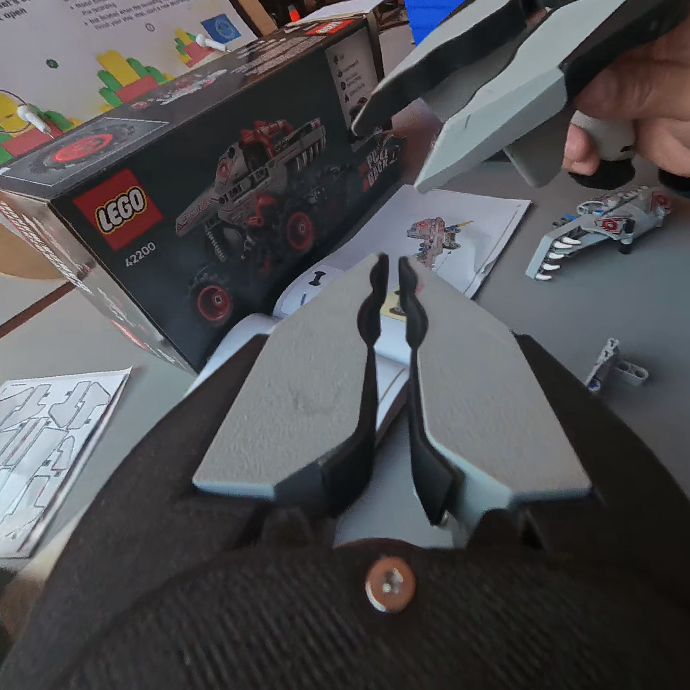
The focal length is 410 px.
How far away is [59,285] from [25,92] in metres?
0.183

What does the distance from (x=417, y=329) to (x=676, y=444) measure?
0.542ft

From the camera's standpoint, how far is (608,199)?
0.265m

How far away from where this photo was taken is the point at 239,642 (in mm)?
51

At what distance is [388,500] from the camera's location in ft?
0.688

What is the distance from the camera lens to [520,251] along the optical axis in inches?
11.28

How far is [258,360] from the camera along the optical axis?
0.303ft

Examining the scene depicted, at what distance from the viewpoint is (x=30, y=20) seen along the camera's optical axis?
0.295 m

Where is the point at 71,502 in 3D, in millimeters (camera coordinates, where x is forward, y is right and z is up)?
(264, -149, -84)

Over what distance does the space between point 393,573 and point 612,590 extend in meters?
0.026

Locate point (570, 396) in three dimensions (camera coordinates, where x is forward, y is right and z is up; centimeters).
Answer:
(7.7, 4.4, -1.0)

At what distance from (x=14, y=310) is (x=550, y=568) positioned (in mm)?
490

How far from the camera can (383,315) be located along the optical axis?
0.879ft

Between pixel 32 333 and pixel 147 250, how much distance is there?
8.80 inches

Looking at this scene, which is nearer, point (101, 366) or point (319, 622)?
point (319, 622)

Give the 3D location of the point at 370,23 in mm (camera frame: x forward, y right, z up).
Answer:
(296, 21, 255)

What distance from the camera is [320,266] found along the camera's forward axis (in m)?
0.320

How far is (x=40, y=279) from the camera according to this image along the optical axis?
0.987ft
